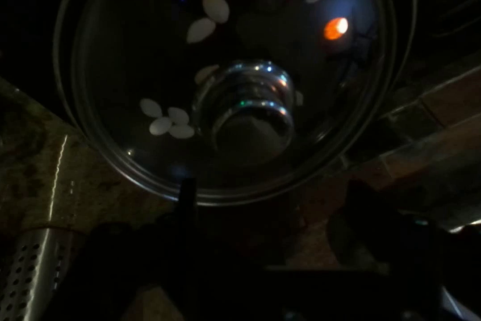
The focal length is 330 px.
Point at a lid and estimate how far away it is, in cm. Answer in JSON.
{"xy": [178, 120], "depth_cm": 24.7}
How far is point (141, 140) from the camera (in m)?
0.240
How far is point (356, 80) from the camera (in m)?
0.227
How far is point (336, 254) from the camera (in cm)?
32.5
